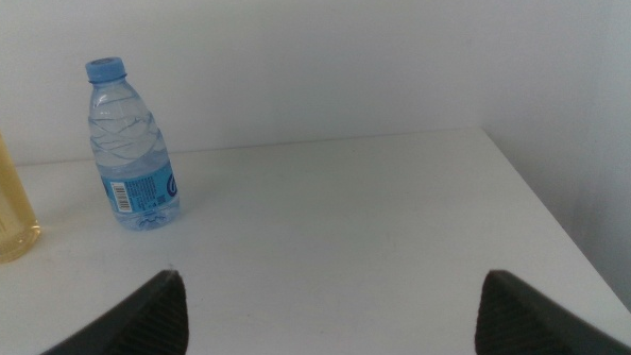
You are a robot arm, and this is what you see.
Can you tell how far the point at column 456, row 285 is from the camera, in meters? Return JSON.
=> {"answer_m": 0.37}
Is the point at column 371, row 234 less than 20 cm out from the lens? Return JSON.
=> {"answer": false}
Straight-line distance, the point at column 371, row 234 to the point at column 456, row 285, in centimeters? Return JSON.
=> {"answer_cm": 9}
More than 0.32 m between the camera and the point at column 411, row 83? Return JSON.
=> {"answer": true}
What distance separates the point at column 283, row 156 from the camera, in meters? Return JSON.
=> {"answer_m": 0.61}
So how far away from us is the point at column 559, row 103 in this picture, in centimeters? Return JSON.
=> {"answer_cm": 63}
